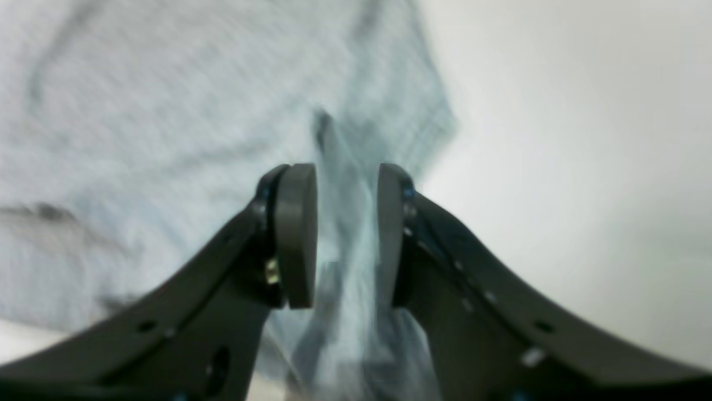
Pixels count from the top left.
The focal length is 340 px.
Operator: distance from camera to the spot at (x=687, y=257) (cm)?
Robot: around 20.9 cm
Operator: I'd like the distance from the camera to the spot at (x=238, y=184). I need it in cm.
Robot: around 23.8 cm
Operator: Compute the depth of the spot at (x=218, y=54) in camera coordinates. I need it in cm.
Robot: around 25.8 cm
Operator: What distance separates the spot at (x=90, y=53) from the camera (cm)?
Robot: around 26.3 cm
